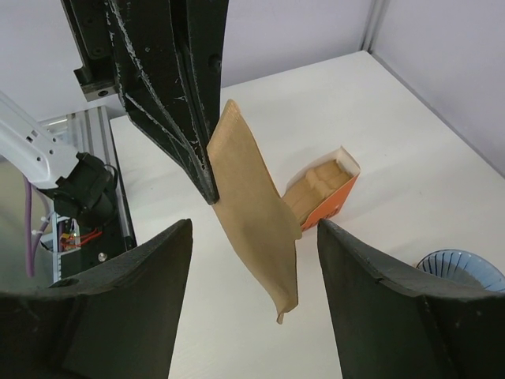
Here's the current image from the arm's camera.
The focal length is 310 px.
Report the depth value at the coffee filter at pixel [256, 213]. [inches]

5.7

